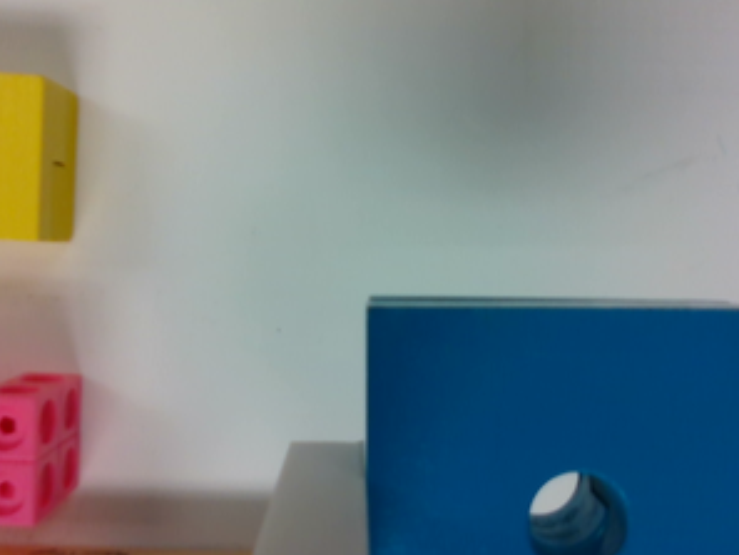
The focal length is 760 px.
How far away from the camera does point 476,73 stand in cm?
25.3

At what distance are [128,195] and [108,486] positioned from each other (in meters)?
0.097

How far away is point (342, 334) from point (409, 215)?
46 mm

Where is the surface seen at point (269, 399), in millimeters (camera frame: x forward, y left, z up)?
(256, 33, -41)

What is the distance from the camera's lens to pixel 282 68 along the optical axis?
0.251 m

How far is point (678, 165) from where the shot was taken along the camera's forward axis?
256 millimetres

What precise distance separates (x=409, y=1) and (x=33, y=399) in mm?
170

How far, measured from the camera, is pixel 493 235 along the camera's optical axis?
0.255 metres

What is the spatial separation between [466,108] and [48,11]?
0.139 m

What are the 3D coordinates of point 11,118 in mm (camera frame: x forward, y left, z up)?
(228, 106, 47)

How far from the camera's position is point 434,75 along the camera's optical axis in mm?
252

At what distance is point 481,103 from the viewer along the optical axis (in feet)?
0.831

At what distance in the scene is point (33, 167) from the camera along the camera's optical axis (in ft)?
0.749

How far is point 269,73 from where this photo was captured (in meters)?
0.251

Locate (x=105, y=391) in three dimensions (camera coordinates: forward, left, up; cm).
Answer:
(25.5, 8.7, -3.8)

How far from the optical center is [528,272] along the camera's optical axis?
256 millimetres

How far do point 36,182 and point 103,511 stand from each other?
110 mm
